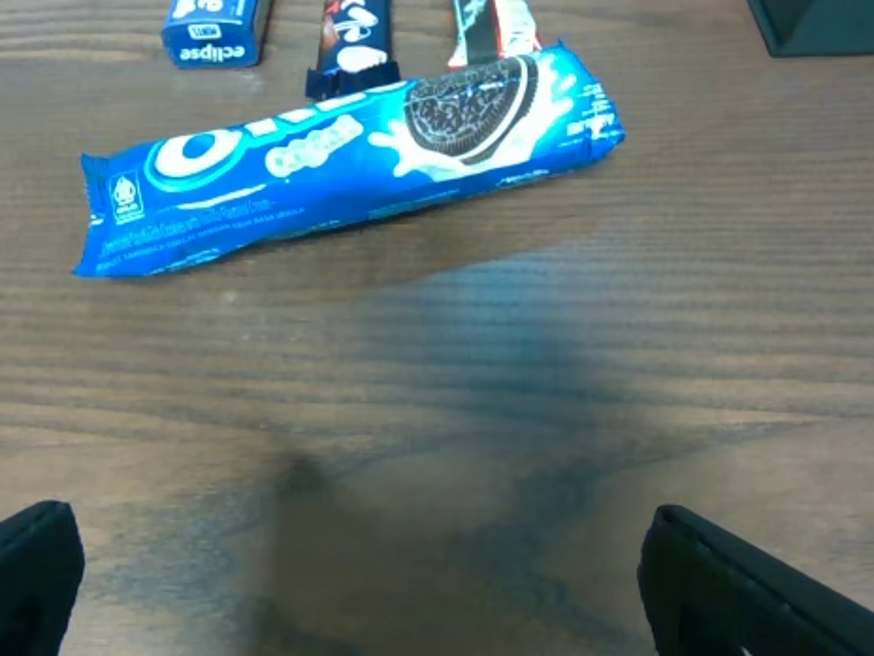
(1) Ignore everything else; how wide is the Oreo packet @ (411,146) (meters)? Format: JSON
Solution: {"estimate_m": 0.040}
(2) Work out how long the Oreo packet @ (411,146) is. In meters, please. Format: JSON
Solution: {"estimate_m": 0.170}
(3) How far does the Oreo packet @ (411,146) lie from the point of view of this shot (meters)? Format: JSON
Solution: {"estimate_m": 0.193}
